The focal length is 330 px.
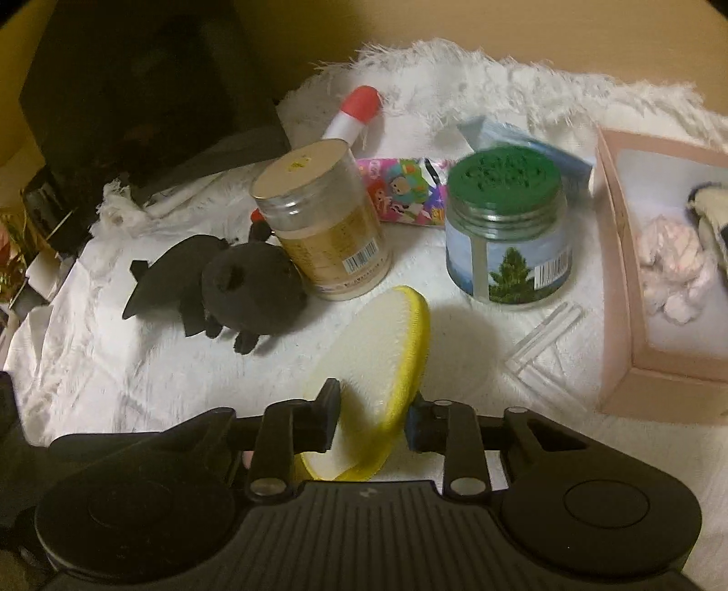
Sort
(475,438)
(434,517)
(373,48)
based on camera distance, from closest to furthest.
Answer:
(434,517)
(475,438)
(373,48)

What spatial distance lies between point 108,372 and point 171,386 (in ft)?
0.413

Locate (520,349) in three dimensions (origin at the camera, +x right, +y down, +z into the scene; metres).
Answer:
(0.086, 0.026, 0.184)

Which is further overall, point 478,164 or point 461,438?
point 478,164

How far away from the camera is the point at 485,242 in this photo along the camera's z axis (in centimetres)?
16.6

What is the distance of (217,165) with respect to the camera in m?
0.328

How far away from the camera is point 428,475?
15.7cm

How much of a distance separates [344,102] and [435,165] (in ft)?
0.386

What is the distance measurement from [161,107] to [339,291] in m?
0.312

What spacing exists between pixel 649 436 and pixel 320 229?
231 mm

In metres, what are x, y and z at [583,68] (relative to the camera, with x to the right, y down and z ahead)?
(0.206, -0.231, 0.221)

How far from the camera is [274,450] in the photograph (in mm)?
66

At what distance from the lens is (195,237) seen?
1.006ft

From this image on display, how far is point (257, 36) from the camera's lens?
0.982 feet

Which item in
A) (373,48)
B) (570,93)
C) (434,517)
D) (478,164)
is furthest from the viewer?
(373,48)

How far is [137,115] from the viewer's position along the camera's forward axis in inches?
12.06

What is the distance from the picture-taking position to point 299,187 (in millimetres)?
189

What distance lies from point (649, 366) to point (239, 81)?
351 mm

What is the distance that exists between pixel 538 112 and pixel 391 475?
0.305 metres

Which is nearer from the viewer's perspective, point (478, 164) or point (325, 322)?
point (478, 164)

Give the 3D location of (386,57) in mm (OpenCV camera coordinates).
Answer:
(14, -243, 269)

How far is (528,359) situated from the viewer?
178 millimetres

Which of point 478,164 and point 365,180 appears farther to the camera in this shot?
point 365,180
